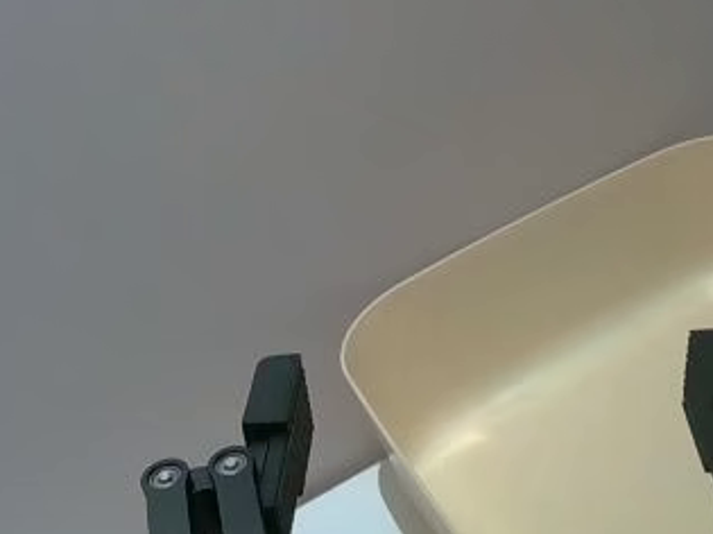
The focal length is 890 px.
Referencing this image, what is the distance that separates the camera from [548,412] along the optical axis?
38.9cm

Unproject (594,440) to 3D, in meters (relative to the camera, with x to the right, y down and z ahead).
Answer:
(0.099, 0.072, 0.368)

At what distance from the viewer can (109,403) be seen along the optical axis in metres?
0.369

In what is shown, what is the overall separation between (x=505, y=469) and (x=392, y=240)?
0.356 feet

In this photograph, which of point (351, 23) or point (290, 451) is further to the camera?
point (351, 23)

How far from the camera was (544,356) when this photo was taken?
1.362 feet

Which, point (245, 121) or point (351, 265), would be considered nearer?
point (245, 121)

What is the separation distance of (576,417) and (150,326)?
0.181 metres

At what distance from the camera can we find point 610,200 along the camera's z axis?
16.36 inches

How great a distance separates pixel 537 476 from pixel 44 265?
0.206 m

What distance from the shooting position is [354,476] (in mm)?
411

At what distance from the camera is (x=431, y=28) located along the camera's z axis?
36.9 cm

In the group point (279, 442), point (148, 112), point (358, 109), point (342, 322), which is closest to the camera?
point (279, 442)

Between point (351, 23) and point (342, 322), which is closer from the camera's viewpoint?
point (351, 23)

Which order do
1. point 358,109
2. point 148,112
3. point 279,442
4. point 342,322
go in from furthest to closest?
point 342,322 → point 358,109 → point 148,112 → point 279,442

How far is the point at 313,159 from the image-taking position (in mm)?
368

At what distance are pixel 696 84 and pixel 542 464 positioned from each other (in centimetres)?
21.1

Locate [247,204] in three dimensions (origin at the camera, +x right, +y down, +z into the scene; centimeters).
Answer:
(-4.3, -2.5, 36.3)

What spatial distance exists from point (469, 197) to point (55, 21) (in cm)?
18.8

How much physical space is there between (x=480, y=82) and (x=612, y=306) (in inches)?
5.10

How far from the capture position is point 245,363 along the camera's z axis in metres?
0.387

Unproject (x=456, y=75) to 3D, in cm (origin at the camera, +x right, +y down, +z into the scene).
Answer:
(4.3, -8.3, 38.0)

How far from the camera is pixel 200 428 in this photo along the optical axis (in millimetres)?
389
